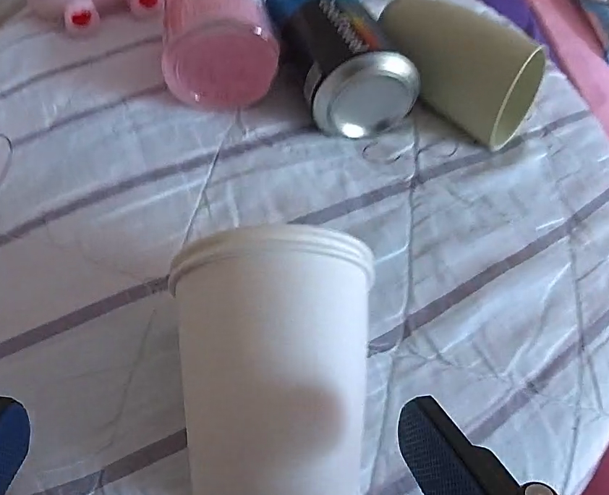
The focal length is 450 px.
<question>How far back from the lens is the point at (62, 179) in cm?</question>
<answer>approximately 21 cm</answer>
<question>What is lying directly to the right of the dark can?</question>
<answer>A pale green cup</answer>
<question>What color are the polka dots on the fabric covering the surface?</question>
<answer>It has stripes, not polka dots.</answer>
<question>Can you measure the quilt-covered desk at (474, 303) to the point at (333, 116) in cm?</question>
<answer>approximately 12 cm</answer>
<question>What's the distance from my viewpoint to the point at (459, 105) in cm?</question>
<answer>approximately 25 cm</answer>
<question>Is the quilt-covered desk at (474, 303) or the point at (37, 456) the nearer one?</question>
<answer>the point at (37, 456)</answer>
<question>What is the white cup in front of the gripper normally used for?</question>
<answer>It is normally used for holding drinks.</answer>
